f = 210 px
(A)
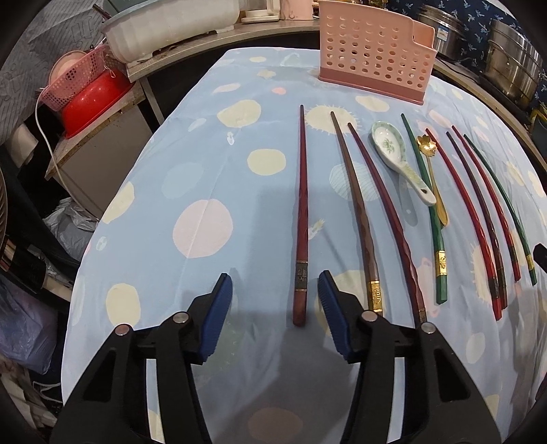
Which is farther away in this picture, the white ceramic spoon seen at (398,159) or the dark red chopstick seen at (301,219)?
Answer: The white ceramic spoon, I'd say.
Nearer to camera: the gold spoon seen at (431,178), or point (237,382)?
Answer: Point (237,382) is closest.
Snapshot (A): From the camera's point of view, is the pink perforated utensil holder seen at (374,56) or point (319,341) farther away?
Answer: The pink perforated utensil holder seen at (374,56) sits farther back.
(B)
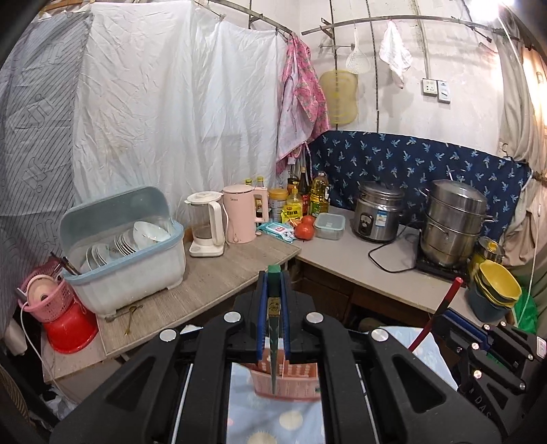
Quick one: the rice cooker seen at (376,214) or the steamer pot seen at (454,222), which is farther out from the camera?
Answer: Farther: the rice cooker
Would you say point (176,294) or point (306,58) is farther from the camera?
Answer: My answer is point (306,58).
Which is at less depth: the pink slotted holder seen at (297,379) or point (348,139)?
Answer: Looks like the pink slotted holder seen at (297,379).
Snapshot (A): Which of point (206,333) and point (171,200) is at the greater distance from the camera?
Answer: Point (171,200) sits farther back.
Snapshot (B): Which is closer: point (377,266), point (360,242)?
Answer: Point (377,266) is closer.
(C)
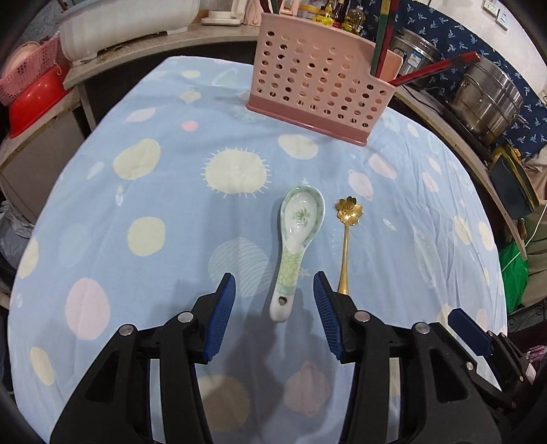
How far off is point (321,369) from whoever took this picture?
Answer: Looks like 4.8 inches.
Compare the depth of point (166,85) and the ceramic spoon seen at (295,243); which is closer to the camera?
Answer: The ceramic spoon seen at (295,243), I think.
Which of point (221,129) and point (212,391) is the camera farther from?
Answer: It would be point (221,129).
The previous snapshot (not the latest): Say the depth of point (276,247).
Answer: Roughly 34.6 inches from the viewpoint.
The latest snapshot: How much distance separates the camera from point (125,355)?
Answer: Roughly 1.9 inches.
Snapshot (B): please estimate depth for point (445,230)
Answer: It's roughly 23.7 inches from the lens.
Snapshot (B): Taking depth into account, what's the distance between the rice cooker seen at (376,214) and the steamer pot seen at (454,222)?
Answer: They're about 15.0 inches apart.
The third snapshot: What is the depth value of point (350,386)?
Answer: The depth is 4.6 inches.
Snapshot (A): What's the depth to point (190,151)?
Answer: 7.7 inches or so.
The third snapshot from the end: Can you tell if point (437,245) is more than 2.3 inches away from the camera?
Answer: yes
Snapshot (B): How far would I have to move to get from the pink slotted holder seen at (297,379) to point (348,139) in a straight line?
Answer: Somewhere around 48.7 inches.
